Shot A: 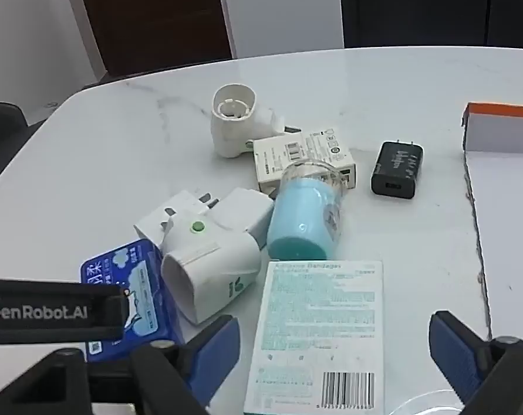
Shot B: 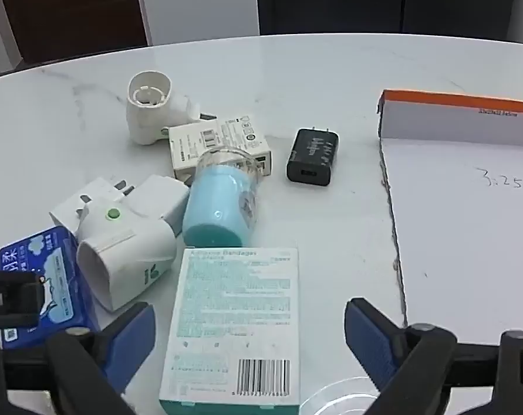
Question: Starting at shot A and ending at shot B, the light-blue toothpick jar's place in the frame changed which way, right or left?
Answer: Left

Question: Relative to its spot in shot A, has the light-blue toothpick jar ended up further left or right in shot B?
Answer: Left

